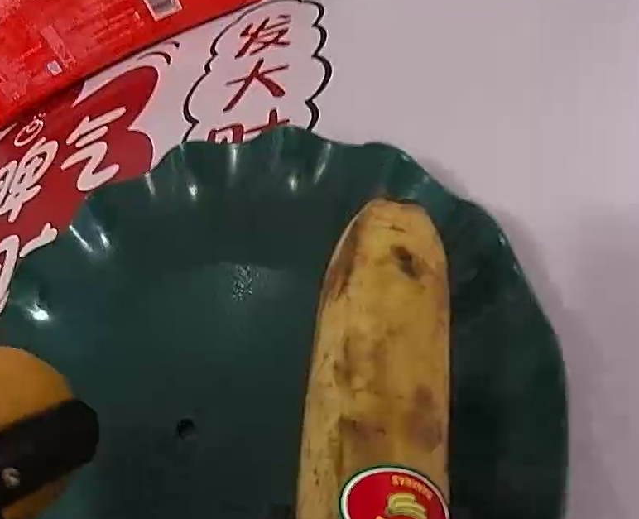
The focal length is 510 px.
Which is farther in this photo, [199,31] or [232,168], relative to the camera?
[199,31]

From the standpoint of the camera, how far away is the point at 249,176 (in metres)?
0.197

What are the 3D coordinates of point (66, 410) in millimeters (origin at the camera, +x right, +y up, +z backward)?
(-72, -38, -125)

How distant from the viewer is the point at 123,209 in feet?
0.687

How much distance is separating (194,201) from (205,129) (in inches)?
3.03

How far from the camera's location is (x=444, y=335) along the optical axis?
0.111m

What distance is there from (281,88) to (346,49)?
44 millimetres

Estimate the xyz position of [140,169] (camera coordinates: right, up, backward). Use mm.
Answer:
(-97, 53, -263)

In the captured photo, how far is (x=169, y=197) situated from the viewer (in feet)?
0.679

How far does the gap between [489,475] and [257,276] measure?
108 millimetres

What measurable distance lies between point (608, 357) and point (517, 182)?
79 mm

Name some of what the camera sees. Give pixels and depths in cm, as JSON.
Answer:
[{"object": "spotted banana", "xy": [376, 481], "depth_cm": 8.9}]

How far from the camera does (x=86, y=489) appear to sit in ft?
0.515

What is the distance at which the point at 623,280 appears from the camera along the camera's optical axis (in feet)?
0.504

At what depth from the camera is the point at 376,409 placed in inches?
3.78

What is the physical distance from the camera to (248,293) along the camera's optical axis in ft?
0.591

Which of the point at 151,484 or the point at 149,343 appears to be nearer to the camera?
the point at 151,484

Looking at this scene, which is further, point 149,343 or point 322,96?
point 322,96
